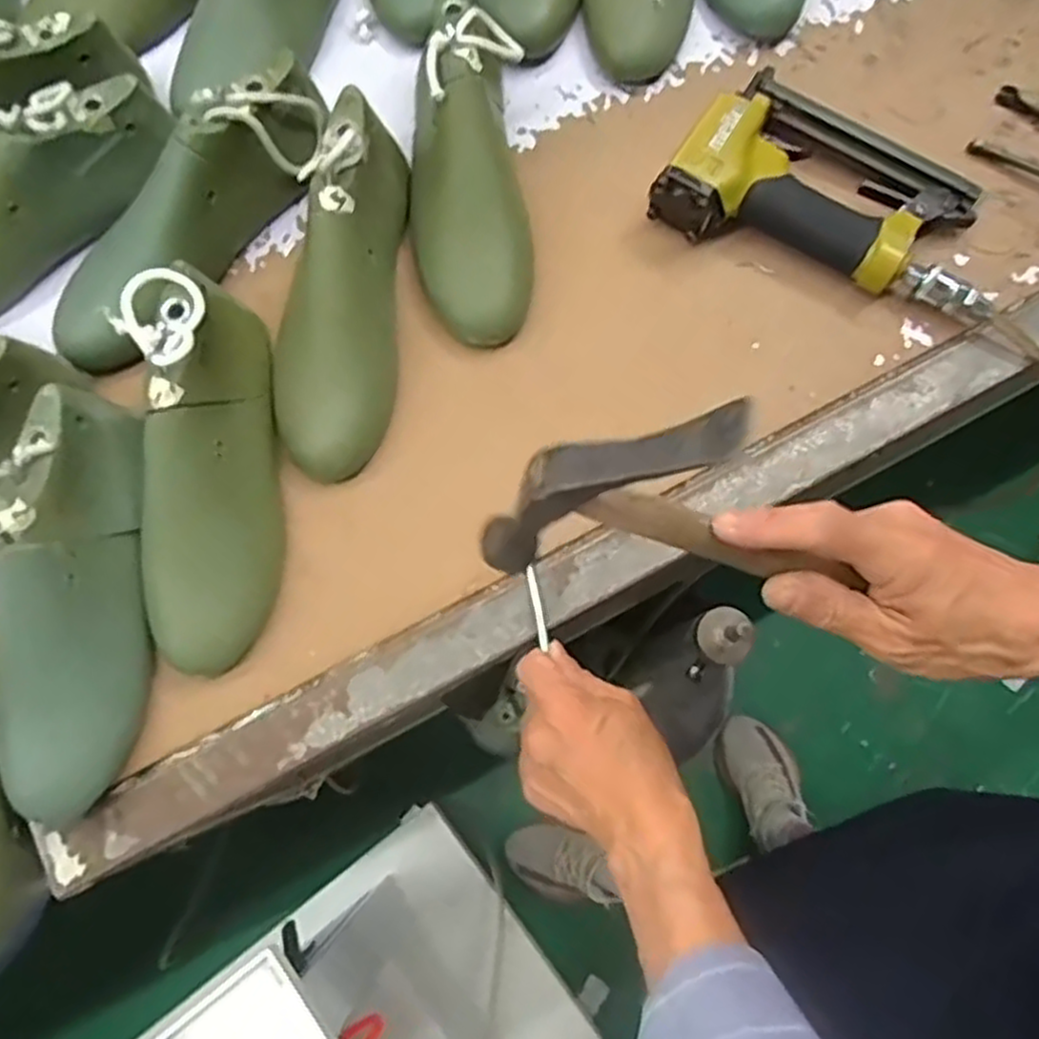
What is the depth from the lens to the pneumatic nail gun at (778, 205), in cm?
52.1
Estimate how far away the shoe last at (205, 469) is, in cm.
47.6
